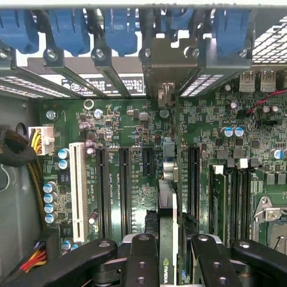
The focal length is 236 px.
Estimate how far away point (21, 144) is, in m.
0.170
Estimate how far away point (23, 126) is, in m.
0.195
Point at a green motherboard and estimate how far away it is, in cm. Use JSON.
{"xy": [134, 173], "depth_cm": 21.4}
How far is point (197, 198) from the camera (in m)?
0.215
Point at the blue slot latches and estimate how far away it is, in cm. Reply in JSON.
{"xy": [116, 26], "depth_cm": 8.4}
